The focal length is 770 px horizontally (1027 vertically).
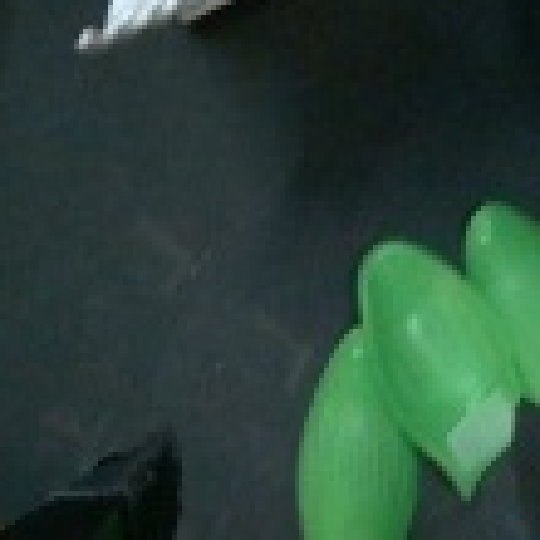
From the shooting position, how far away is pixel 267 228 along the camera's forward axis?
235 mm

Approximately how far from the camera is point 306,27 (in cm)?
24.4

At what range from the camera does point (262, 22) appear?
0.247m

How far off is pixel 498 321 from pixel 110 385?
115 millimetres

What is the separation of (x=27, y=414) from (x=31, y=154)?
0.205 ft

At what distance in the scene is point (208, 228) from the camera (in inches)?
9.37

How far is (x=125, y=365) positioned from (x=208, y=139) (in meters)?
0.058

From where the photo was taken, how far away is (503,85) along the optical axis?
23.0 cm

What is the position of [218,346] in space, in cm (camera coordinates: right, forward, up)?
(-1.5, 23.1, -1.7)

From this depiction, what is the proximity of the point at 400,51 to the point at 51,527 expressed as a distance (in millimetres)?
168

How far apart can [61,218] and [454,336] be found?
124mm

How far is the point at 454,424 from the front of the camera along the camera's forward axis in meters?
0.204

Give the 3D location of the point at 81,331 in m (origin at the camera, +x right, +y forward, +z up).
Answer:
(-0.058, 0.239, -0.014)

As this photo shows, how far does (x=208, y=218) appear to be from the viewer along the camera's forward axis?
0.239m

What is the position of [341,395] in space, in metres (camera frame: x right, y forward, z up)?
(0.020, 0.216, -0.027)

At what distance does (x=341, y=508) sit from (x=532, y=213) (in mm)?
85

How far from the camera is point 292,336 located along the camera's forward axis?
0.228 meters

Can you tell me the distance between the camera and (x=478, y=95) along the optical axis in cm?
23.1
